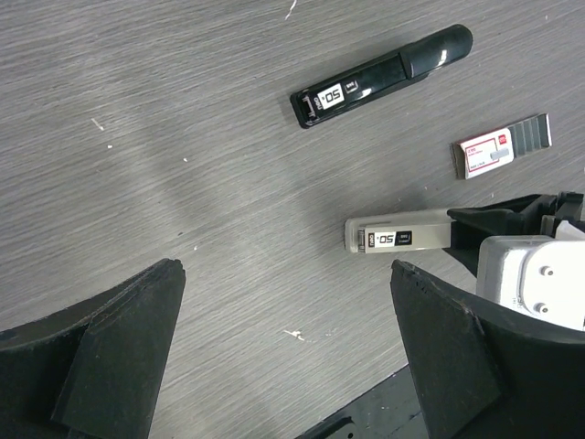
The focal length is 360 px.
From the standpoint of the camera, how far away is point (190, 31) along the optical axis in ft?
0.92

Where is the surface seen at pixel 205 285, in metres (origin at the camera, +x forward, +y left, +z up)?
(0.306, 0.075, -0.055)

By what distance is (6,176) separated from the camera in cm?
25.0

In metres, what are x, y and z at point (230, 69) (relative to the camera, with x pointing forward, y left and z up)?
(0.294, 0.051, 0.124)

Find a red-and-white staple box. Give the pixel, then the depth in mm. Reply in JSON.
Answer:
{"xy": [503, 147], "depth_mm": 387}

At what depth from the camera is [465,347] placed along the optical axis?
3.41 inches

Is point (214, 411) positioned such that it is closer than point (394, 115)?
Yes

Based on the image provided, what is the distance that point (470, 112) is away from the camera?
0.38 m

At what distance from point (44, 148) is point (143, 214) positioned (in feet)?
0.27

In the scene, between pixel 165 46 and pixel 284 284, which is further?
pixel 284 284

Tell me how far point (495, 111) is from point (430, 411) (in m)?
0.39

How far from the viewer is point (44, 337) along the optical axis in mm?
69

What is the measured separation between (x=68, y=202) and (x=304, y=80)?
0.21 metres

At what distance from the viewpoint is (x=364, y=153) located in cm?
34.4

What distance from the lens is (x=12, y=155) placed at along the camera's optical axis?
24.9 cm

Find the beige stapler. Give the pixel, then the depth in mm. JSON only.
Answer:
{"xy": [398, 238], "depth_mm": 323}

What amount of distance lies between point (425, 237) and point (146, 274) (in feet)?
0.87

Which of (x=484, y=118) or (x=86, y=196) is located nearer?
(x=86, y=196)

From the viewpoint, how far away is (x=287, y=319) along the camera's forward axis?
0.34m
